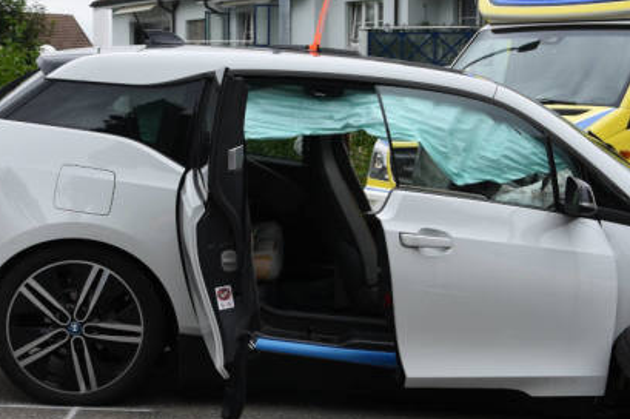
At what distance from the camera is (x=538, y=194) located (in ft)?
19.5

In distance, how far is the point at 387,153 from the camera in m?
5.90

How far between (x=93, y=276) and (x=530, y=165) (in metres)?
2.24

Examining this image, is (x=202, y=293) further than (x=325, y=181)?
No

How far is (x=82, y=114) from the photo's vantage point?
244 inches

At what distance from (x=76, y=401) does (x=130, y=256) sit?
0.79 metres

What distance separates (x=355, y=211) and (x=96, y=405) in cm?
165

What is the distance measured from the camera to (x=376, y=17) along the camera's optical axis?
97.6 feet

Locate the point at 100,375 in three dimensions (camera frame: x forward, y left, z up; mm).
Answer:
(6137, 1081, -837)

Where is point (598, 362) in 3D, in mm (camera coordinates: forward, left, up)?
(5863, -1390, -751)

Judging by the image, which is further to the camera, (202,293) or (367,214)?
(367,214)

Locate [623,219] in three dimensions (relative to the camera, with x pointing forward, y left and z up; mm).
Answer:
(5975, -1537, -49)

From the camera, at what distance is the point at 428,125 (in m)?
5.95

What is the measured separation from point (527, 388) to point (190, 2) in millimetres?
32543

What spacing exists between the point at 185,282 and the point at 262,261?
1.50 feet

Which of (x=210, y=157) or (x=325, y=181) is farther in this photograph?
(x=325, y=181)

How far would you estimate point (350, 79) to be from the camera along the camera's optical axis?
5943mm

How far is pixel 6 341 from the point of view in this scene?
608 centimetres

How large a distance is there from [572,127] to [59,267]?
8.86ft

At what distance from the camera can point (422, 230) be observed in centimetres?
564

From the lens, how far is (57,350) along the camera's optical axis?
6.14 meters
